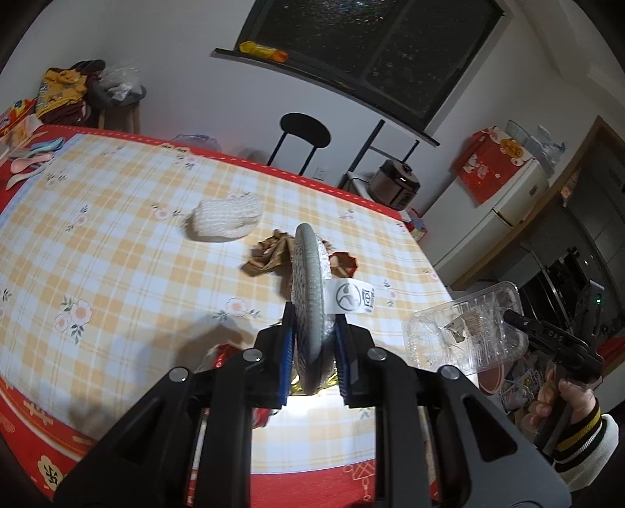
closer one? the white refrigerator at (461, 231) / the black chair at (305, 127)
the black chair

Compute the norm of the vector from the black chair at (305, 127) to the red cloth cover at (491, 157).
Roughly 1352 mm in a straight line.

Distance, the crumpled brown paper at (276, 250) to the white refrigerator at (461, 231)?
About 1637 mm, straight-line.

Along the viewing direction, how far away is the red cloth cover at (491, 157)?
It's 1270 mm away.

